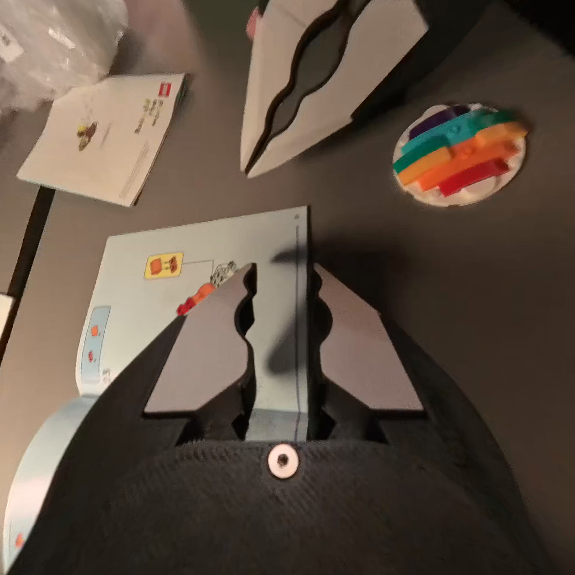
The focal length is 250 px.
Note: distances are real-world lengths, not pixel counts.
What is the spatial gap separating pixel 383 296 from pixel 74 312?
0.238 m

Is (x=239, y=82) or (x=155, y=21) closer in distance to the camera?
(x=239, y=82)

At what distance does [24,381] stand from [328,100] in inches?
11.76

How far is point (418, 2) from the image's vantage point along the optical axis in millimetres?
104

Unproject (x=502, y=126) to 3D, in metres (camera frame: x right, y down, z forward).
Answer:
(0.113, -0.084, 0.134)

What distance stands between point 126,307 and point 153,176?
0.112m

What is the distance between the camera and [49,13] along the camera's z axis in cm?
20.1

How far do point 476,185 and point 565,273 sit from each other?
0.194 ft

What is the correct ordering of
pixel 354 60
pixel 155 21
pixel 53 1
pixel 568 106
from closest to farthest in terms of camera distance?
pixel 354 60, pixel 568 106, pixel 53 1, pixel 155 21

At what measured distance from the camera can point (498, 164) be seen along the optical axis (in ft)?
0.434

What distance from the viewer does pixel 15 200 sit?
262mm

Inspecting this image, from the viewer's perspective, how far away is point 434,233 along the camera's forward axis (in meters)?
0.141

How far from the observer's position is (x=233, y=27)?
22.7 centimetres

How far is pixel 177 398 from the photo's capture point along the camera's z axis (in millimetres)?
65

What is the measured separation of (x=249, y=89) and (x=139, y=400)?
145 mm

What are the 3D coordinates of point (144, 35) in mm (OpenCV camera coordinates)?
(-150, -262, 263)

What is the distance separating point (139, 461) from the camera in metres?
0.053

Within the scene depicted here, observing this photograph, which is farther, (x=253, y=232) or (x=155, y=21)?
(x=155, y=21)

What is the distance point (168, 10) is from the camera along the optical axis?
26.0 centimetres

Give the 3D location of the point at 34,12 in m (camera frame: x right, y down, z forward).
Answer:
(-0.202, -0.218, 0.201)

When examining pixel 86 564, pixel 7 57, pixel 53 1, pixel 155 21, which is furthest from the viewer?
pixel 155 21

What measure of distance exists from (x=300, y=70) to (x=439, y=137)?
0.124 m

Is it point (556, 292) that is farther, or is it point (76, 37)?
point (76, 37)
